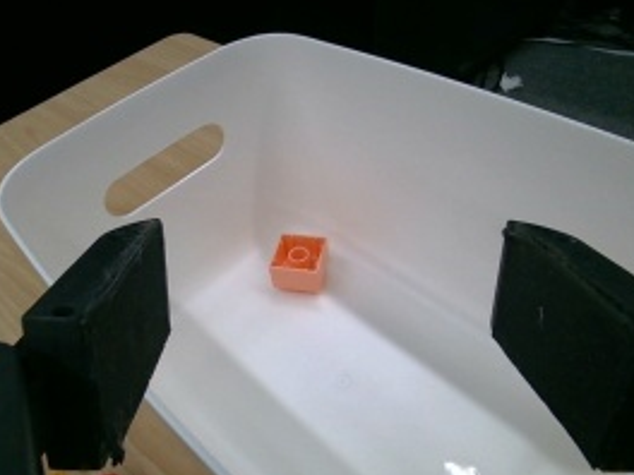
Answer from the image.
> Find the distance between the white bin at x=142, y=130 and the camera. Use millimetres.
270 millimetres
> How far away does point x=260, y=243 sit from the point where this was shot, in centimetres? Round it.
37 centimetres
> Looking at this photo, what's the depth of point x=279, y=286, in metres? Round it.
0.34 metres
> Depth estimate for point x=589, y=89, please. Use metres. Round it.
1.65 metres
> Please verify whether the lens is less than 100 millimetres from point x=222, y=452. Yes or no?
no
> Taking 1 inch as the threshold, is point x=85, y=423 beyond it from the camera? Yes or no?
yes
